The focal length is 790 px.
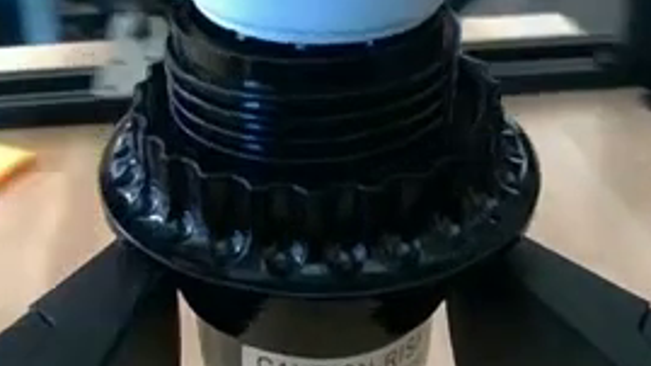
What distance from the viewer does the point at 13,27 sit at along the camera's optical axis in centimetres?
228.2

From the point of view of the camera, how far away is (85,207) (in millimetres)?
512

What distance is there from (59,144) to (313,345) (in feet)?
1.75

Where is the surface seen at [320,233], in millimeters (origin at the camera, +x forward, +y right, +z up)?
(83, -1, -5)

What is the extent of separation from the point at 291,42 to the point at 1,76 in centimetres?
64.1

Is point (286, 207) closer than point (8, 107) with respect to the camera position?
Yes

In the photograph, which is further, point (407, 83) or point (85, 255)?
point (85, 255)

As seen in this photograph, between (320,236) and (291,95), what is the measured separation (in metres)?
0.01

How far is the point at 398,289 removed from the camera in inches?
3.27

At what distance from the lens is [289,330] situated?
91 millimetres

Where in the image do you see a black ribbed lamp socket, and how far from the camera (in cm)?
(320,175), 8.2 cm

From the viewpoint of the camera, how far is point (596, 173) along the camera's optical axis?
21.37 inches

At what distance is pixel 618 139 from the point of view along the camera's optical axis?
1.909ft

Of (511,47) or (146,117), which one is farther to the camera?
(511,47)

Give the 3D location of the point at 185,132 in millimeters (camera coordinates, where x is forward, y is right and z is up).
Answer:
(85, -16, 6)

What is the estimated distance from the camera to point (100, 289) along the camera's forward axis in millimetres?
78

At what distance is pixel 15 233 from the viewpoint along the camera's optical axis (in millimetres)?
488
